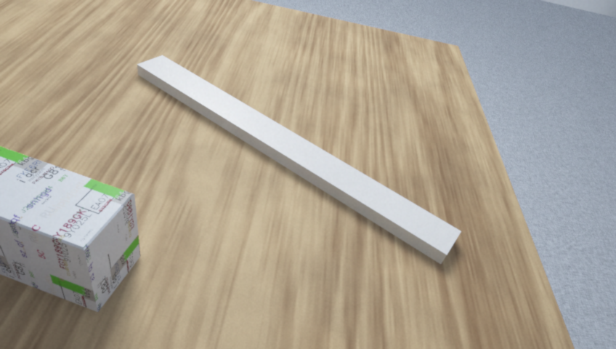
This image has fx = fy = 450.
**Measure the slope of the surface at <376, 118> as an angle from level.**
0°

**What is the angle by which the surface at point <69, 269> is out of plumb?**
0°

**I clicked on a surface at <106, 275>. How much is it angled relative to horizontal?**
90°

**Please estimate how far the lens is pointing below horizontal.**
41°

